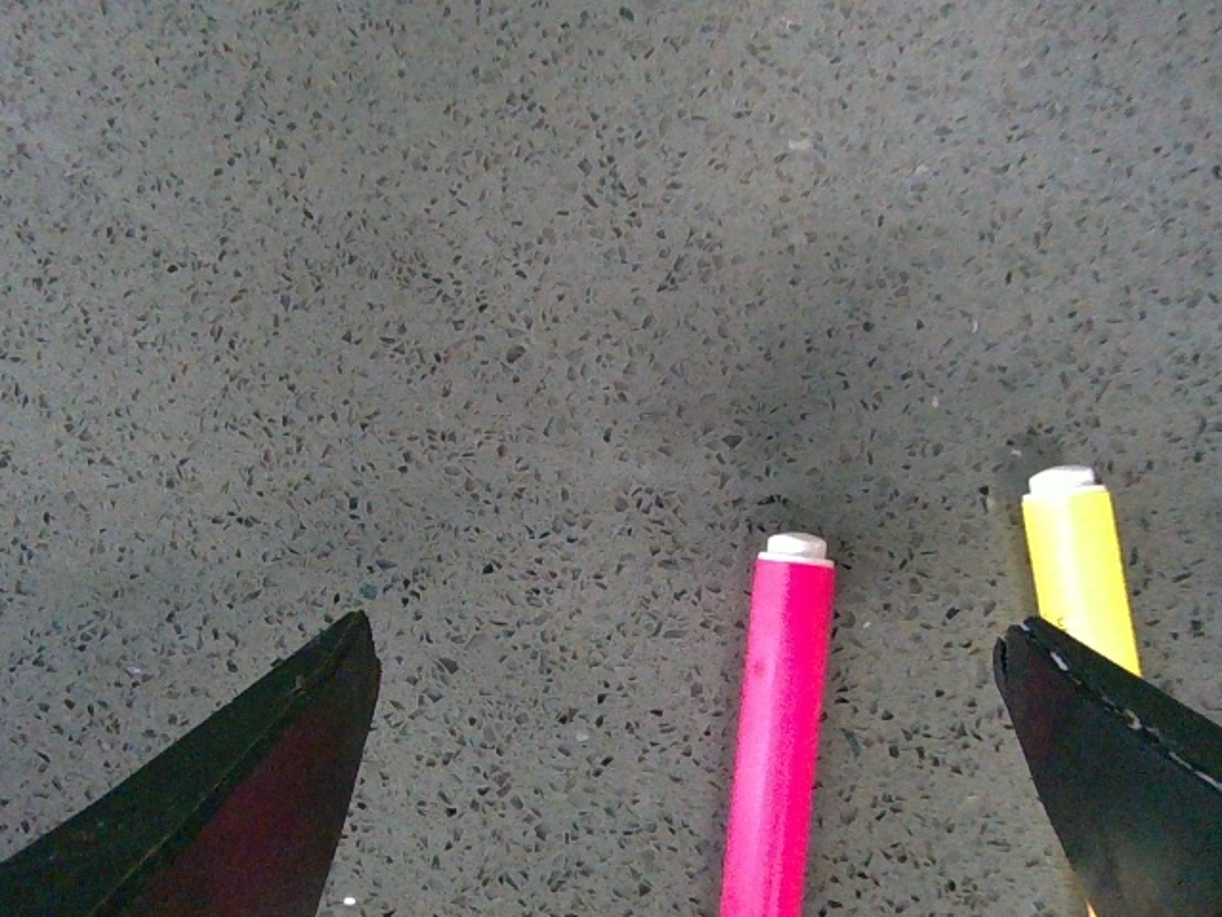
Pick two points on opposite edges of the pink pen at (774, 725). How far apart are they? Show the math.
True size ≈ 1.6 cm
Endpoints: (737, 722), (819, 730)
Apparent size = √((819 − 737)² + (730 − 722)²) = 82 px
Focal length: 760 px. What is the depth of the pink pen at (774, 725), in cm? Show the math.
Depth = focal length × true size / apparent size = 760 × 1.6 / 82 = 14.8 cm
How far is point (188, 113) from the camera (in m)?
0.190
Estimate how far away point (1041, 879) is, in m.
0.146
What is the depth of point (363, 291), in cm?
17.8
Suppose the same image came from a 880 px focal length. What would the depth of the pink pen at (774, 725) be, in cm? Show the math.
Depth = focal length × true size / apparent size = 880 × 1.6 / 82 = 17.2 cm
